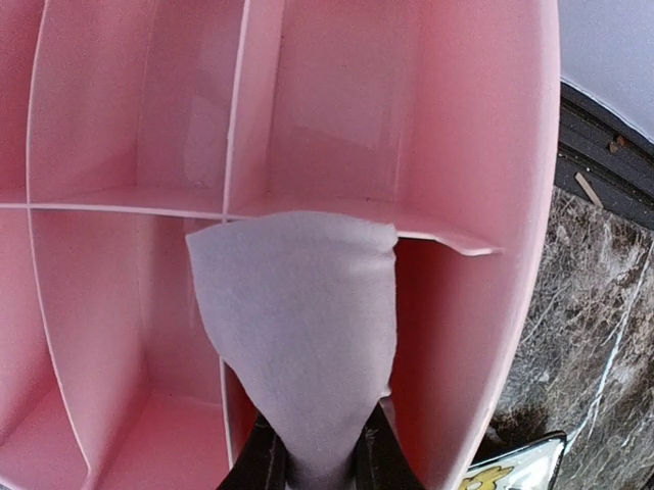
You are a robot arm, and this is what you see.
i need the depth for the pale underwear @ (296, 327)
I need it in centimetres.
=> 6.4 centimetres
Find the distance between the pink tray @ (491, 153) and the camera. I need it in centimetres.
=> 7.1 centimetres
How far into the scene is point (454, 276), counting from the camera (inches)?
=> 3.4 inches
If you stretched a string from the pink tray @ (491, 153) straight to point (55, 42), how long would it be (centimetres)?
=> 12.6 centimetres
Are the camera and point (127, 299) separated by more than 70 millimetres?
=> yes
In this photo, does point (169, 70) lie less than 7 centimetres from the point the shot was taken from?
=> no
